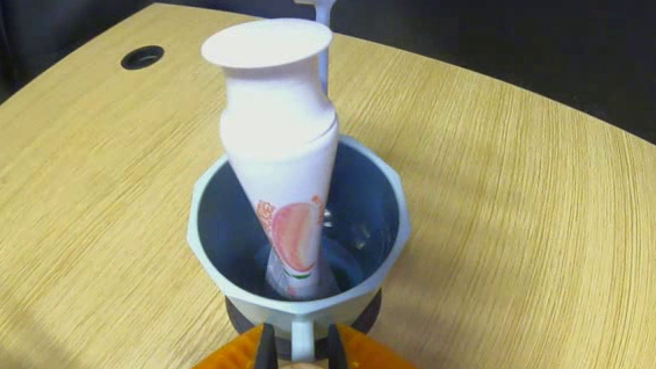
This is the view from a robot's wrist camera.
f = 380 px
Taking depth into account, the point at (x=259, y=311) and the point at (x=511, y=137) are 0.279 m apart.
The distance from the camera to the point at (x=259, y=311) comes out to 0.122 m.
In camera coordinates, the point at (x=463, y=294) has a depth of 0.215 m.
